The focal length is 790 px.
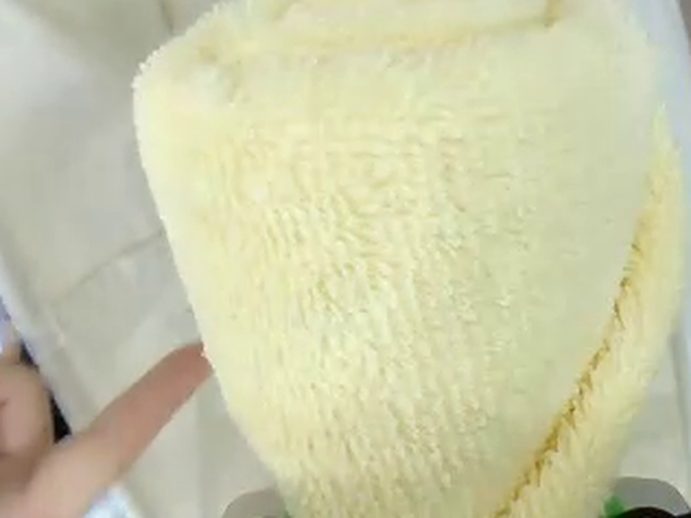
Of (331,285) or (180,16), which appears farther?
(180,16)

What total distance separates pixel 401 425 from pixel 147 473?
0.244 m

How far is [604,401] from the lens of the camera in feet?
0.312

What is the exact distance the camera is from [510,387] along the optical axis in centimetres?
9.0

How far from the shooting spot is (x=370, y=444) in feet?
0.306

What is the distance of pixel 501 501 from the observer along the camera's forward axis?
0.324ft

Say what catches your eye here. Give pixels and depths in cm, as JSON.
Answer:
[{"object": "yellow towel", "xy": [420, 318], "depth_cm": 8.5}]

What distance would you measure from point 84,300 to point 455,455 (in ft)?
0.769

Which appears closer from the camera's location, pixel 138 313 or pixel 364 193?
pixel 364 193

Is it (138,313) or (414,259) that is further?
(138,313)

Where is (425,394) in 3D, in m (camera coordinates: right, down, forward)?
(0.009, 0.015, 0.089)

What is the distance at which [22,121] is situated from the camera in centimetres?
27.2

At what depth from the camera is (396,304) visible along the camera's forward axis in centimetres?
8.4

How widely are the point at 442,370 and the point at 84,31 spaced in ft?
0.842

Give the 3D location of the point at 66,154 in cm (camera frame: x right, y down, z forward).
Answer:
(-10.7, -3.9, 29.0)

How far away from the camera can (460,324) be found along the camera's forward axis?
8.6 centimetres

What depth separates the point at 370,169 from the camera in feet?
0.256

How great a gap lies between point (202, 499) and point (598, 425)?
27.1cm
